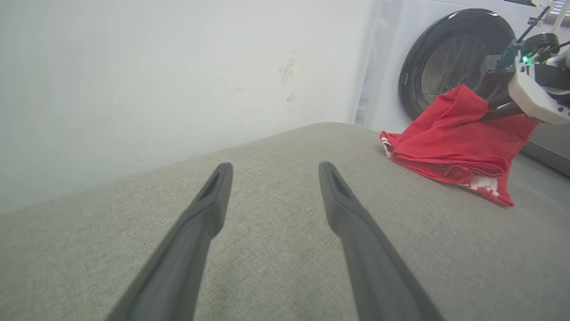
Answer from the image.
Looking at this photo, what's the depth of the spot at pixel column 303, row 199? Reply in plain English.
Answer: From where the picture was taken, the spot at pixel column 303, row 199 is about 0.258m away.
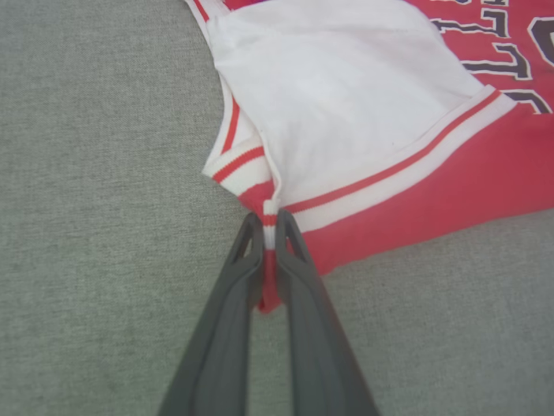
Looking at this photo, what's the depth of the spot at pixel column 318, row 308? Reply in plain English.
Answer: From where the picture was taken, the spot at pixel column 318, row 308 is about 0.066m away.
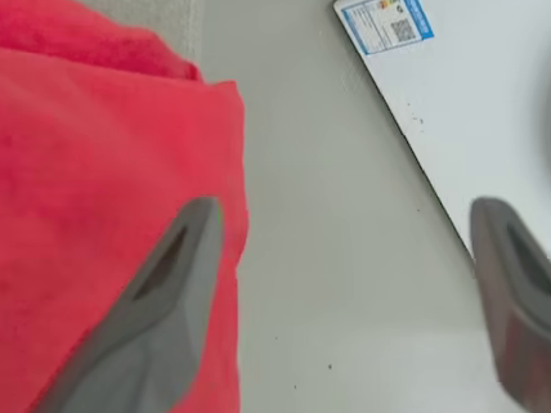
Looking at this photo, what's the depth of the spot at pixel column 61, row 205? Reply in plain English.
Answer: From where the picture was taken, the spot at pixel column 61, row 205 is about 0.149m away.
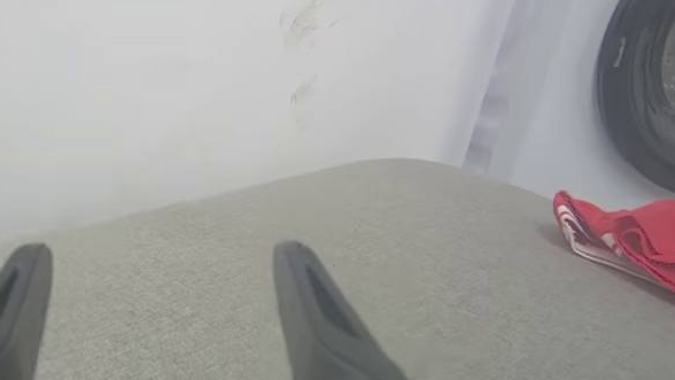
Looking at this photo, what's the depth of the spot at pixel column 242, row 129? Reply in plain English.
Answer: From where the picture was taken, the spot at pixel column 242, row 129 is about 0.726m away.
